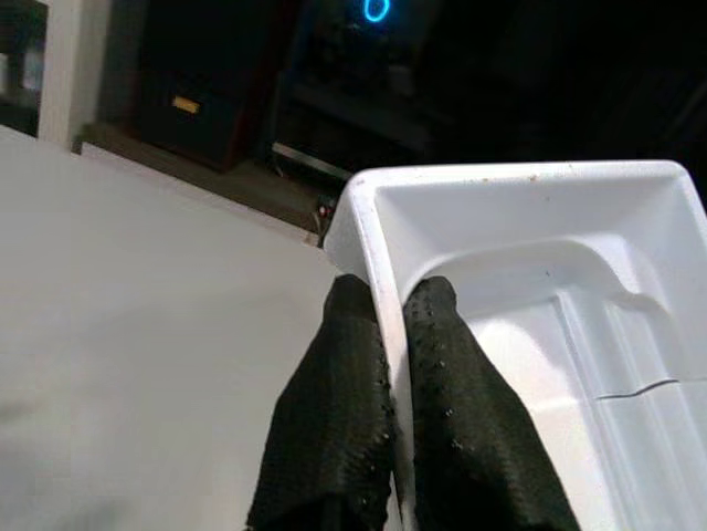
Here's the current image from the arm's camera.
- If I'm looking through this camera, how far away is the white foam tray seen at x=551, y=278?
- Estimated at 12.5 centimetres.
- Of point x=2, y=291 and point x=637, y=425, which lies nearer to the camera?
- The nearer one is point x=637, y=425.
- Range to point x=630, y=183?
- 10.9 centimetres or so.
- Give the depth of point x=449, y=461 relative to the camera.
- The camera is 5.7 centimetres from point x=449, y=461.
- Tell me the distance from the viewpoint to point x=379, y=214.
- Somewhere near 8.8 centimetres.
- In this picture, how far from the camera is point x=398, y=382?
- Point x=398, y=382 sits about 7.1 centimetres away.
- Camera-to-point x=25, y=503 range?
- I'd say 20.2 centimetres.
